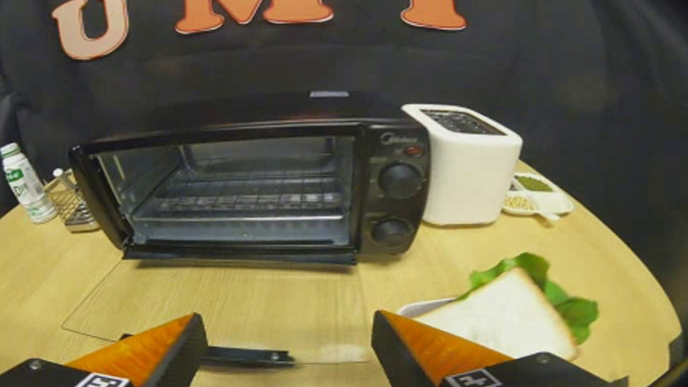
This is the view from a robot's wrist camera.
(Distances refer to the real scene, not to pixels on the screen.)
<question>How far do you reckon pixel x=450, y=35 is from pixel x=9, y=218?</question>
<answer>1.124 m</answer>
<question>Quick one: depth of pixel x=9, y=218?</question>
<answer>0.396 m</answer>
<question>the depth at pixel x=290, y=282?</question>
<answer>0.341 m</answer>
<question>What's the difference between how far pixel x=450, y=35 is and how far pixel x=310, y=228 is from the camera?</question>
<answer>0.327 m</answer>
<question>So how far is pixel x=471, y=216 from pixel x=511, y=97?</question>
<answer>0.575 m</answer>
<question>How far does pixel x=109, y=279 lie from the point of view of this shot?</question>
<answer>0.307 m</answer>
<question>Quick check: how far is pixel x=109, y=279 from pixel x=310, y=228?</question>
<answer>0.262 m</answer>
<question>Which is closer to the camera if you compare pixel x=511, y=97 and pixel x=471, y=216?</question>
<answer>pixel x=471, y=216</answer>
